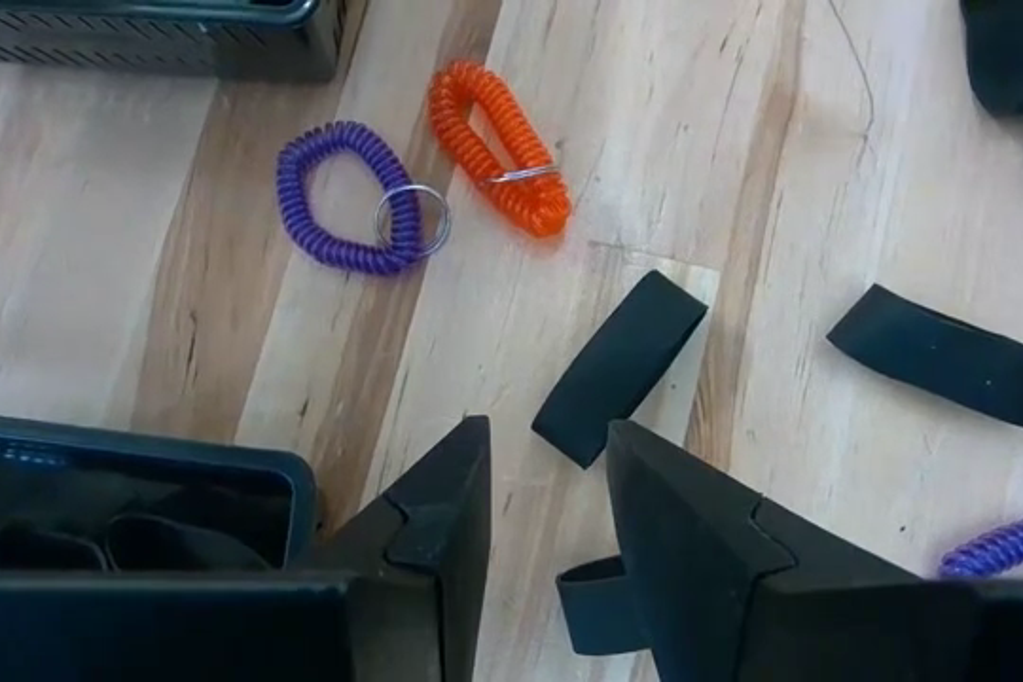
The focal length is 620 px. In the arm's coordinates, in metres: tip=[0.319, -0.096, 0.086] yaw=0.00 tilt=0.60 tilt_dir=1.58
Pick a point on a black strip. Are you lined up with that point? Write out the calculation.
Black strip: at (618, 368)
Spot straight below the gripper: (526, 473)
Error right in the picture ≈ 0.025 m
Error up in the picture ≈ 0.028 m
Picture right, in the arm's axes = (cos(yaw), sin(yaw)) = (cos(0.00), sin(0.00)) = (1.000, 0.000)
Picture up, in the arm's axes = (-sin(yaw), cos(yaw)) = (0.000, 1.000)
Move = error right × picture right + error up × picture up = 0.025 × (1.000, 0.000) + 0.028 × (0.000, 1.000) = (0.025, 0.028) m
Target = tip + move = (0.319, -0.096) + (0.025, 0.028) = (0.344, -0.068) m
Distance to move = √(0.025² + 0.028²) = 0.038 m
Lined up (within 0.02 m)? 0.038 ≥ 0.02, so no
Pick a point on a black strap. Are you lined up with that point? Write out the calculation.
Black strap: at (908, 341)
Spot straight below the gripper: (526, 473)
Error right in the picture ≈ 0.100 m
Error up in the picture ≈ 0.032 m
Picture right, in the arm's axes = (cos(yaw), sin(yaw)) = (cos(0.00), sin(0.00)) = (1.000, 0.000)
Picture up, in the arm's axes = (-sin(yaw), cos(yaw)) = (0.000, 1.000)
Move = error right × picture right + error up × picture up = 0.100 × (1.000, 0.000) + 0.032 × (0.000, 1.000) = (0.100, 0.032) m
Target = tip + move = (0.319, -0.096) + (0.100, 0.032) = (0.419, -0.064) m
Distance to move = √(0.100² + 0.032²) = 0.105 m
Lined up (within 0.02 m)? 0.105 ≥ 0.02, so no
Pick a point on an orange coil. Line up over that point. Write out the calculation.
Orange coil: at (529, 199)
Spot straight below the gripper: (526, 473)
Error right in the picture ≈ 0.001 m
Error up in the picture ≈ 0.078 m
Picture right, in the arm's axes = (cos(yaw), sin(yaw)) = (cos(0.00), sin(0.00)) = (1.000, 0.000)
Picture up, in the arm's axes = (-sin(yaw), cos(yaw)) = (0.000, 1.000)
Move = error right × picture right + error up × picture up = 0.001 × (1.000, 0.000) + 0.078 × (0.000, 1.000) = (0.001, 0.078) m
Target = tip + move = (0.319, -0.096) + (0.001, 0.078) = (0.320, -0.018) m
Distance to move = √(0.001² + 0.078²) = 0.078 m
Lined up already (within 0.02 m)? 0.078 ≥ 0.02, so no
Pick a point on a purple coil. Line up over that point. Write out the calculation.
Purple coil: at (343, 135)
Spot straight below the gripper: (526, 473)
Error right in the picture ≈ -0.057 m
Error up in the picture ≈ 0.105 m
Picture right, in the arm's axes = (cos(yaw), sin(yaw)) = (cos(0.00), sin(0.00)) = (1.000, 0.000)
Picture up, in the arm's axes = (-sin(yaw), cos(yaw)) = (0.000, 1.000)
Move = error right × picture right + error up × picture up = -0.057 × (1.000, 0.000) + 0.105 × (0.000, 1.000) = (-0.057, 0.105) m
Target = tip + move = (0.319, -0.096) + (-0.057, 0.105) = (0.262, 0.009) m
Distance to move = √((-0.057)² + 0.105²) = 0.119 m
Lined up already (within 0.02 m)? 0.119 ≥ 0.02, so no
